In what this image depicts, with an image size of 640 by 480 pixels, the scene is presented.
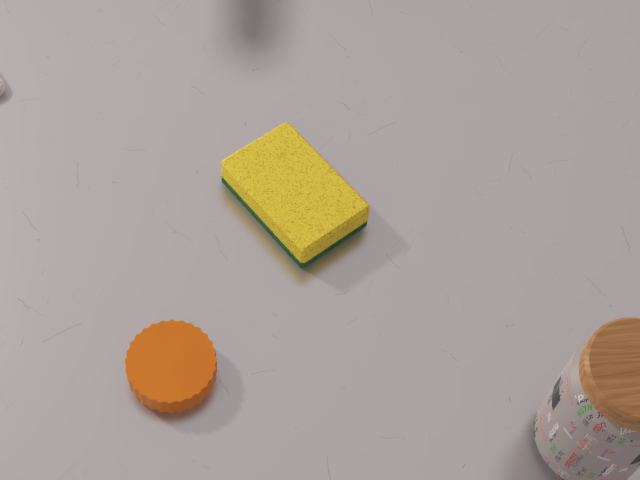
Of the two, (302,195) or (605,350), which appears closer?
(605,350)

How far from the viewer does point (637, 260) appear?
0.73 m

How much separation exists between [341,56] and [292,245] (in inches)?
7.50

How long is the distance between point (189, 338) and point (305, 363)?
0.252ft

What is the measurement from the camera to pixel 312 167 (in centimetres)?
72.0

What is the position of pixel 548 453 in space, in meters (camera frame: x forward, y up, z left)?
(0.630, -0.131, -0.140)

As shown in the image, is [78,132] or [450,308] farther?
[78,132]

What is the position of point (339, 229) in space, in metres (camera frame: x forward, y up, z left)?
(0.697, 0.007, -0.013)

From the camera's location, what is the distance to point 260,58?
0.80m

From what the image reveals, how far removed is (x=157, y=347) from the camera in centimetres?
64.9

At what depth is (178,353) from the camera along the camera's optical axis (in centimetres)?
64.8

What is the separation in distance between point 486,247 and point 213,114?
22.4 centimetres

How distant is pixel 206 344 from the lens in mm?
652

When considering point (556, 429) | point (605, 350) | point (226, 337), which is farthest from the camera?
point (226, 337)

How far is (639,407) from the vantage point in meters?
0.55

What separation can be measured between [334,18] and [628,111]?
243 millimetres

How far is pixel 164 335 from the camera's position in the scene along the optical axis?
65.4 cm
